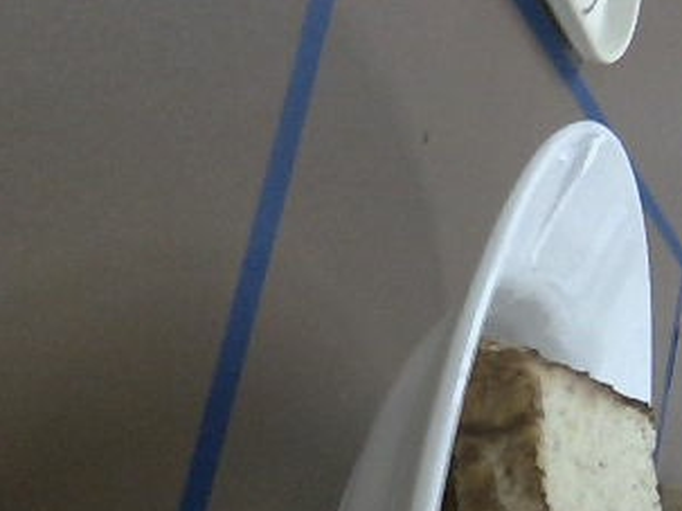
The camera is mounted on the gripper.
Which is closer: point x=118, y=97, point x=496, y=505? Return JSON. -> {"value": "point x=496, y=505"}
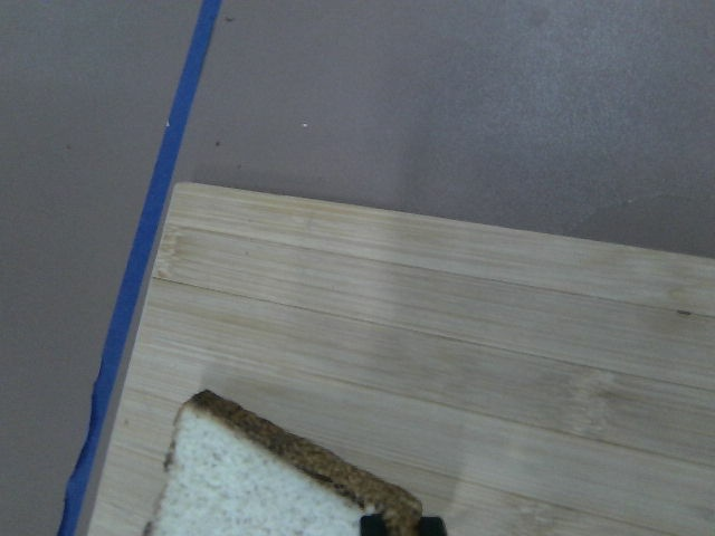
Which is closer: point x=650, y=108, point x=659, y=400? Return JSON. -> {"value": "point x=659, y=400"}
